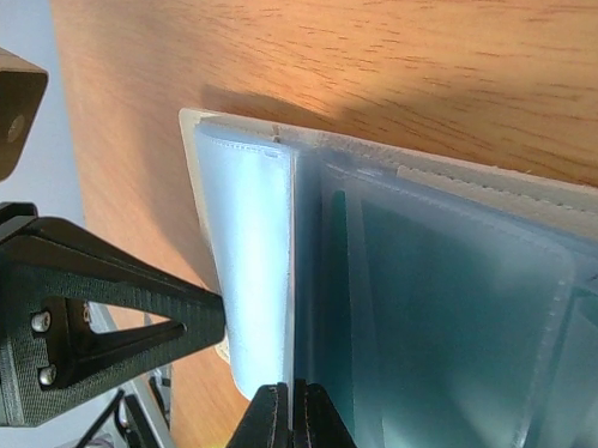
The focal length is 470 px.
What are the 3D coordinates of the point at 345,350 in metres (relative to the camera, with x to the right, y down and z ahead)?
(0.011, 0.030, 0.111)

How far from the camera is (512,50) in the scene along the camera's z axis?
0.071m

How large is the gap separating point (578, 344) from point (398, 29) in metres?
0.061

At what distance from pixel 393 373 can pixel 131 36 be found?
0.203 m

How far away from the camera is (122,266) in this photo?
0.171m

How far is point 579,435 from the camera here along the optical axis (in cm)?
6.6

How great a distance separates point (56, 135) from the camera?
51.5 cm

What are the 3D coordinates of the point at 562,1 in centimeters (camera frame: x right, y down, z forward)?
(3.5, -3.0, 6.4)

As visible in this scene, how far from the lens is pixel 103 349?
0.180m

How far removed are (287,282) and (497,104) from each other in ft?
0.234

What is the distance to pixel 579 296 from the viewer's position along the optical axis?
6.4cm

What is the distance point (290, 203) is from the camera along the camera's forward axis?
11.2 centimetres

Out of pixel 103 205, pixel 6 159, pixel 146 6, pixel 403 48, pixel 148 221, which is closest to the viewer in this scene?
pixel 403 48

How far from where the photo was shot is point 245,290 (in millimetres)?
146

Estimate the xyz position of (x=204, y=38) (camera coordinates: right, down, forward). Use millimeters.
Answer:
(-32, -62, 160)

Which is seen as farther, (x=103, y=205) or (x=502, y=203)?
(x=103, y=205)

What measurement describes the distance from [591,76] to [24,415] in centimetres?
18.5

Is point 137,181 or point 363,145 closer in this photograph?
point 363,145

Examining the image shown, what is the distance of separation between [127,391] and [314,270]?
38.9 cm

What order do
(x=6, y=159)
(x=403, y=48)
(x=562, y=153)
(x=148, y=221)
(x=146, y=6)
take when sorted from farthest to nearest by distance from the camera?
1. (x=148, y=221)
2. (x=146, y=6)
3. (x=6, y=159)
4. (x=403, y=48)
5. (x=562, y=153)

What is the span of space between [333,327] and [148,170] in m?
0.173

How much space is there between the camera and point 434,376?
0.089 meters
